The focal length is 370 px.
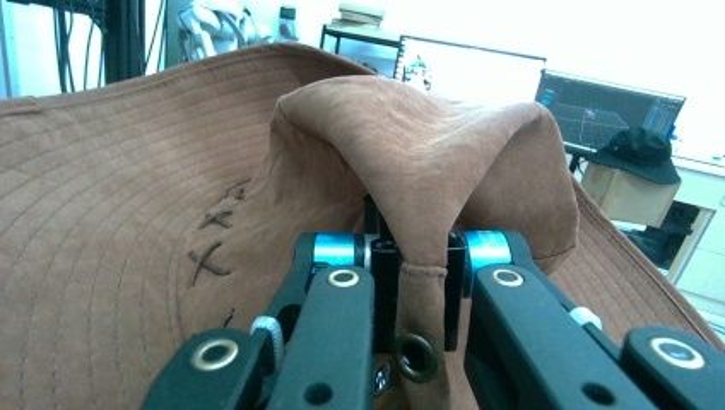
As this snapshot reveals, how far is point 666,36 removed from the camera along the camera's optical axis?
2.406 m

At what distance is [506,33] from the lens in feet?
8.973

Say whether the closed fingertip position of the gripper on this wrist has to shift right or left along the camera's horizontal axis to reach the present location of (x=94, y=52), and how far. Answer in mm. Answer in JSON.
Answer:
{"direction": "left", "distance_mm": 822}

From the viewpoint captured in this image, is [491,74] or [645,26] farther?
[645,26]

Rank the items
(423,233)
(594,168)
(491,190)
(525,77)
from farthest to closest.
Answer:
(525,77) → (594,168) → (491,190) → (423,233)

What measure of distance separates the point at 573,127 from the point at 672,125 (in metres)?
0.363

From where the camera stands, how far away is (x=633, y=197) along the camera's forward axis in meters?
1.324

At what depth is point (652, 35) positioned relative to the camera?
2427mm

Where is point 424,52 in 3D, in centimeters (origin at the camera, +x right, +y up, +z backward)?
(27.0, 66.0, -160.6)

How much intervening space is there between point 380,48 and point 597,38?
5.299ft

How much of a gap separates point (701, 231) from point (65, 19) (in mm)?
3190

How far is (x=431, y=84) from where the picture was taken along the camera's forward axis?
5.363 feet

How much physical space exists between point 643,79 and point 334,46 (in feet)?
7.746

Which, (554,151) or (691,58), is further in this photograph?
(691,58)

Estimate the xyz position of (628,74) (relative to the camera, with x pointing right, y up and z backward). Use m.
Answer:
(1.817, 0.890, -2.520)

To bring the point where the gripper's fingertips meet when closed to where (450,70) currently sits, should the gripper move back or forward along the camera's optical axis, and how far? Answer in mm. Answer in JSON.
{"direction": "forward", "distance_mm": 1496}

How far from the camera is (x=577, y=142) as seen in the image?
1677mm

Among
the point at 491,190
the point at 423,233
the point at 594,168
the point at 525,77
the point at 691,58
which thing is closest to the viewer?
the point at 423,233

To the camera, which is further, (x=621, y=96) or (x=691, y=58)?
(x=691, y=58)

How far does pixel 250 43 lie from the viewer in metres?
2.837

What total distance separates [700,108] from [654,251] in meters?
0.986

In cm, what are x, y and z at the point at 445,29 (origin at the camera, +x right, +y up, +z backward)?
(64.7, 136.3, -289.1)

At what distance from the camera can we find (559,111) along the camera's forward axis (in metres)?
1.668

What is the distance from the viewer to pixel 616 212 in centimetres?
134.2

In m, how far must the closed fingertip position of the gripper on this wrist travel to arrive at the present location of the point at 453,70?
1.650

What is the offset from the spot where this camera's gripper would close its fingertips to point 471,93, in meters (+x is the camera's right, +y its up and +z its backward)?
(0.464, 0.492, -1.505)

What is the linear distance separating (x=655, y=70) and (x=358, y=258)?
3.208 metres
